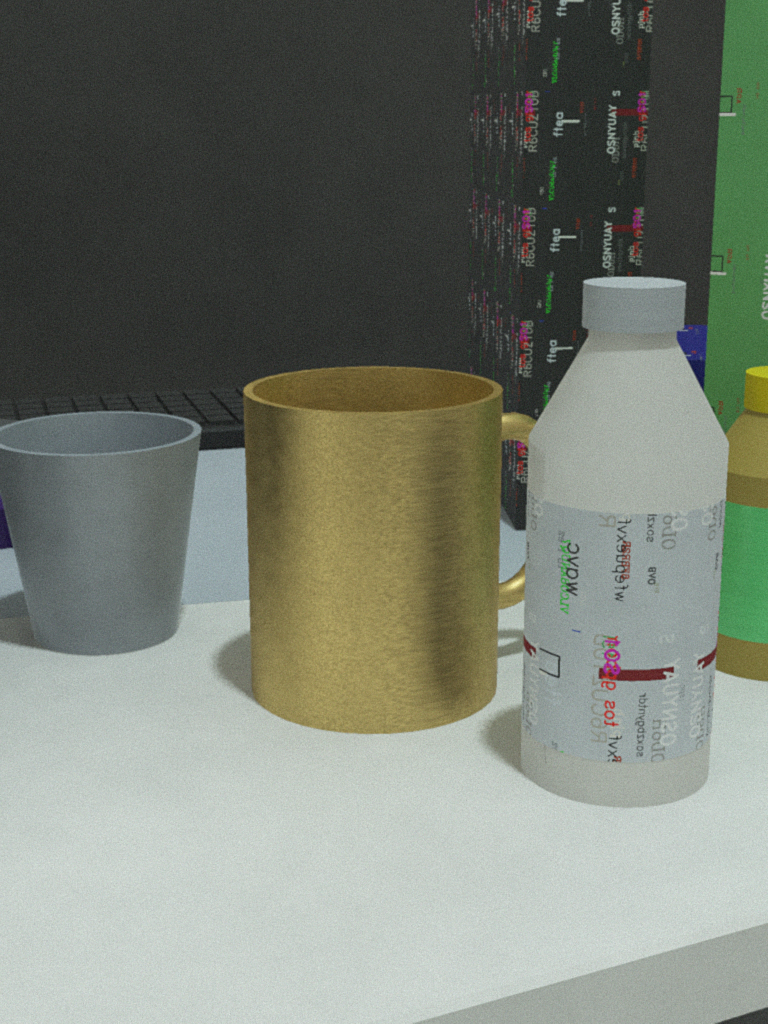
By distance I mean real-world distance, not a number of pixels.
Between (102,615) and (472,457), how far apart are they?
168mm

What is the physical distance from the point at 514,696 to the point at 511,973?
17.7cm

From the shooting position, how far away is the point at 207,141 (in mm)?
1265

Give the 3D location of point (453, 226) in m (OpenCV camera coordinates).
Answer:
(0.066, -0.271, 1.383)

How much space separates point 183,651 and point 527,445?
0.517 ft

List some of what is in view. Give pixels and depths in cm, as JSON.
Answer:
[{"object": "cup", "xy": [100, 525], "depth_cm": 54.7}]

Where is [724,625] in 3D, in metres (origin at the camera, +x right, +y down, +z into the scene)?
(0.128, 0.043, 0.546)

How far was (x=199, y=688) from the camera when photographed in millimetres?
537

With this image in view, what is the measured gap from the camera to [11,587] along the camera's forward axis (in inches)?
25.62

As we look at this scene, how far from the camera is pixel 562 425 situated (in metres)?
0.428

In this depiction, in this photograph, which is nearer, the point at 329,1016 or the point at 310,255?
the point at 329,1016

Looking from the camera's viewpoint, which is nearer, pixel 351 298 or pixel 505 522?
pixel 505 522

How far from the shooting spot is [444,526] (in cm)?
48.4

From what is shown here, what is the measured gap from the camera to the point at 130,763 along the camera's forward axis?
0.475 metres

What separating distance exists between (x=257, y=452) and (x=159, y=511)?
0.260 feet

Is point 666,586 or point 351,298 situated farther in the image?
point 351,298

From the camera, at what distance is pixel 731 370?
0.592 metres

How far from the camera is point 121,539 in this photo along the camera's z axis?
1.811ft
